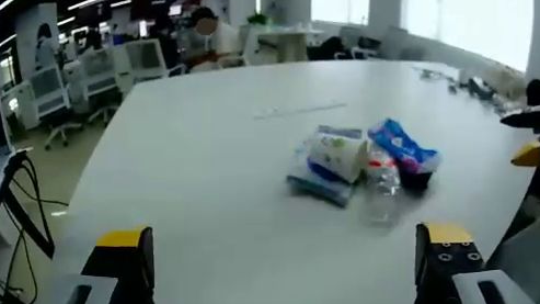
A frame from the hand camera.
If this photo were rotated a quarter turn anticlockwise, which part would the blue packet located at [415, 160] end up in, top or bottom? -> Top.
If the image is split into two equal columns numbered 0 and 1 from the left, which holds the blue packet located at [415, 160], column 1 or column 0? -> Column 1.
